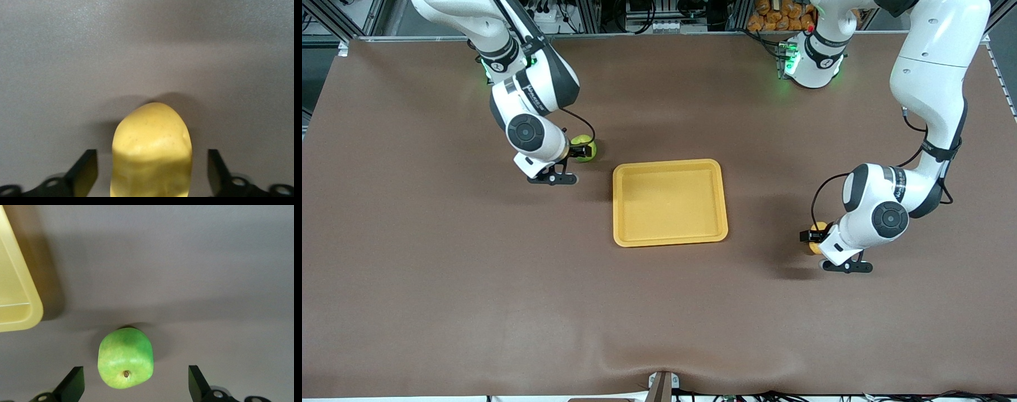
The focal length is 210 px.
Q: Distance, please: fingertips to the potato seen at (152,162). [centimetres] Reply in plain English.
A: Distance from the fingertips to the potato seen at (152,162): 4.2 cm.
